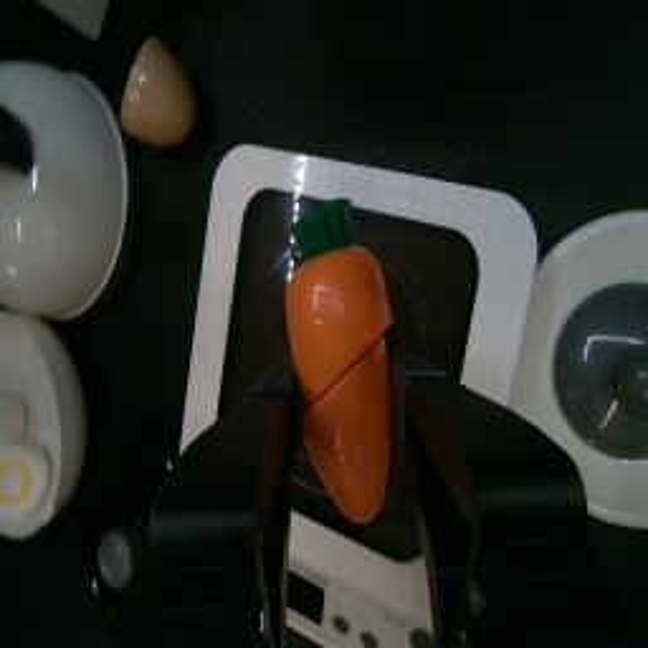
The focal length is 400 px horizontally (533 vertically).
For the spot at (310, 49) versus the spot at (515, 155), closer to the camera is the spot at (515, 155).
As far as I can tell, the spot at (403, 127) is 19.6 centimetres from the camera.
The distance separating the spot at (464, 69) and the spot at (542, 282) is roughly 8.3 centimetres.
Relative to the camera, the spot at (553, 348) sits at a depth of 17.6 centimetres.
